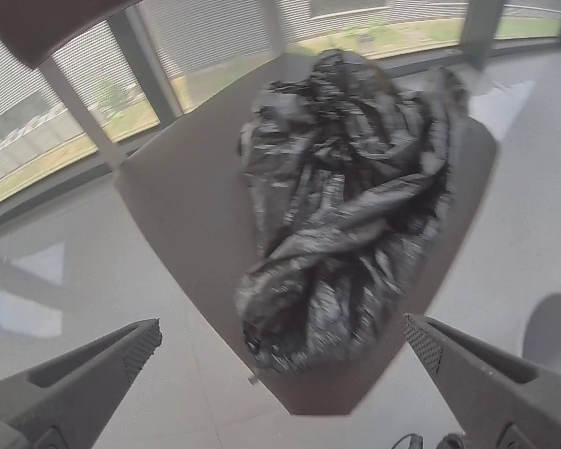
Input: What is the depth value of pixel (81, 153)?
Output: 81.3 centimetres
Input: What is the depth value of pixel (34, 130)?
Output: 65.8 centimetres
Input: What is the depth value of pixel (409, 197)?
Output: 17.6 centimetres
Input: What is the depth value of pixel (358, 372)?
Output: 17.3 centimetres
Input: What is the depth value of pixel (360, 115)?
Output: 21.3 centimetres
Input: What is the depth value of pixel (484, 213)?
Output: 68.2 centimetres
